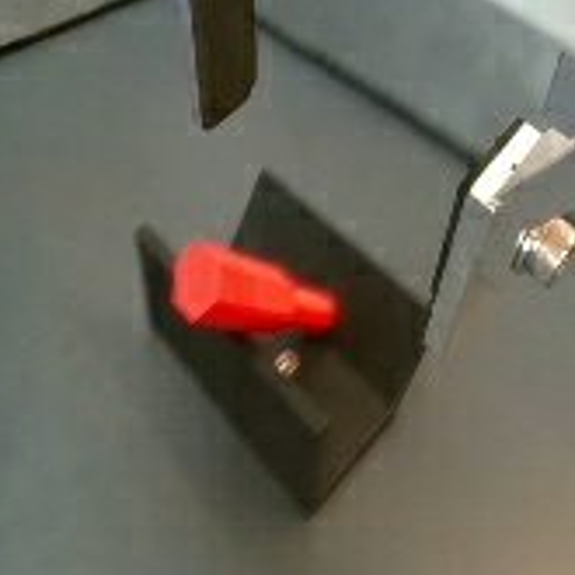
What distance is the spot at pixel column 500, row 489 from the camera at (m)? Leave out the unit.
0.245

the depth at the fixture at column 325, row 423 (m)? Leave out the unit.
0.202

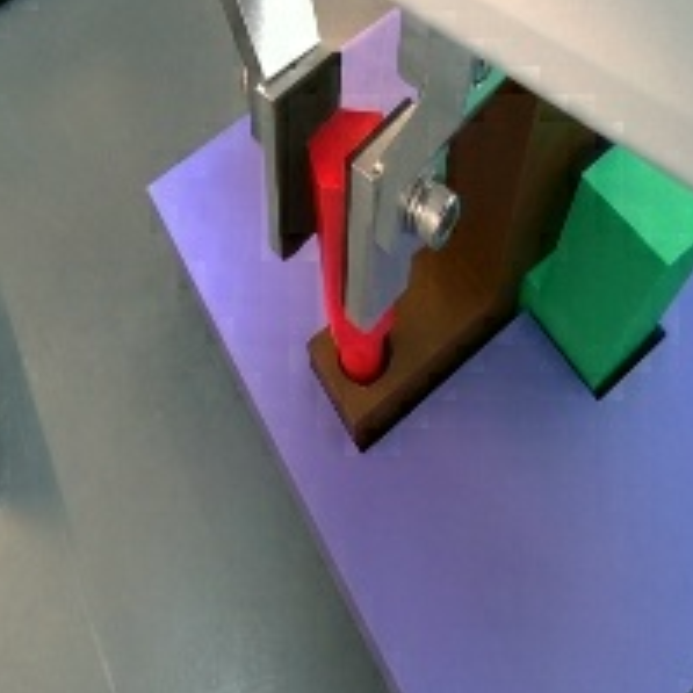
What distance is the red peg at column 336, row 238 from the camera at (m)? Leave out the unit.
0.142

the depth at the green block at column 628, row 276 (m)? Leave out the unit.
0.159

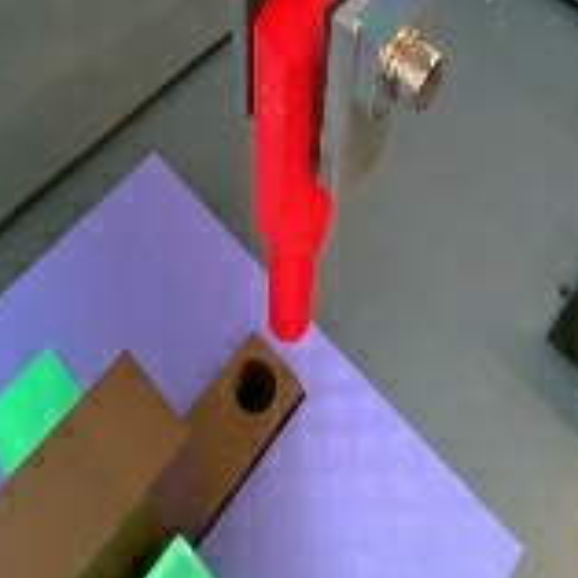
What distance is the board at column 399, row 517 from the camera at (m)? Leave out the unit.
0.245

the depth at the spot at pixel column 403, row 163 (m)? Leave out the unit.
0.397

